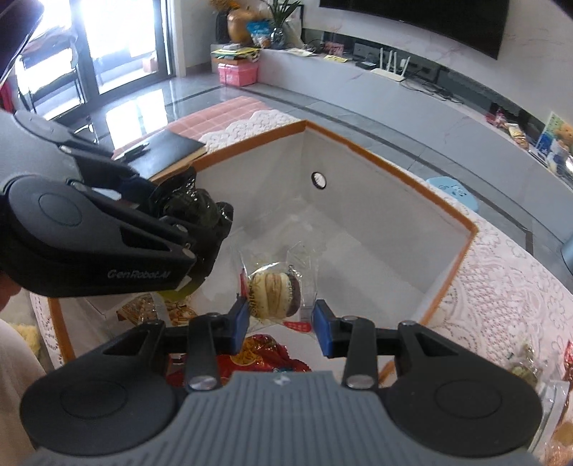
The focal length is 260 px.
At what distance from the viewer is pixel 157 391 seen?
49mm

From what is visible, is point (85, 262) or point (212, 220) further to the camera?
point (212, 220)

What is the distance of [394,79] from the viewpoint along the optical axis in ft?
4.147

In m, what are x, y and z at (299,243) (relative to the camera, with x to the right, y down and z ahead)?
(0.020, 0.003, 0.312)

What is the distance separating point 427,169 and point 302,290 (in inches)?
53.52

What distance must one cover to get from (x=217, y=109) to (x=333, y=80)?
1300 millimetres

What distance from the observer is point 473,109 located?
3.912 feet

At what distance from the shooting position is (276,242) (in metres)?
0.314

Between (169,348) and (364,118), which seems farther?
(364,118)

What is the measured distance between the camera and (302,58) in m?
1.540

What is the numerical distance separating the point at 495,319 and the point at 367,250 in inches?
7.96

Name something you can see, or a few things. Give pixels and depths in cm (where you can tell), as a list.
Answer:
- clear-wrapped round pastry (274, 292)
- red snack packet (265, 355): 20.5 cm

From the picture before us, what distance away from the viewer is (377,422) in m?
0.045

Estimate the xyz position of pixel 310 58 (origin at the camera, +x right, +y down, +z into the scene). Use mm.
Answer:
(192, -1236, 1502)

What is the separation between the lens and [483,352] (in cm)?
22.6

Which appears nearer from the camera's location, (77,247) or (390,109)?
(77,247)

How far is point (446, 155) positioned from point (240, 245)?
4.998 feet

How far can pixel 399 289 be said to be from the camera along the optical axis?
10.84 inches
